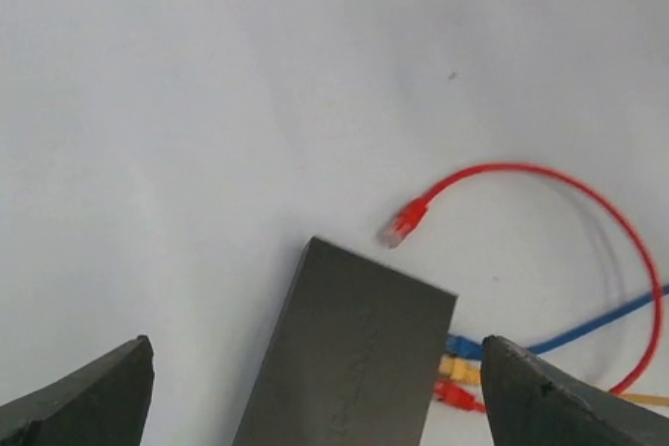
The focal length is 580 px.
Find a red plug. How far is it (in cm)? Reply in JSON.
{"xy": [410, 217], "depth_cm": 38.4}
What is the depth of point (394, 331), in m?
0.343
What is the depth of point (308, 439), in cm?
31.5
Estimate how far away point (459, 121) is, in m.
0.425
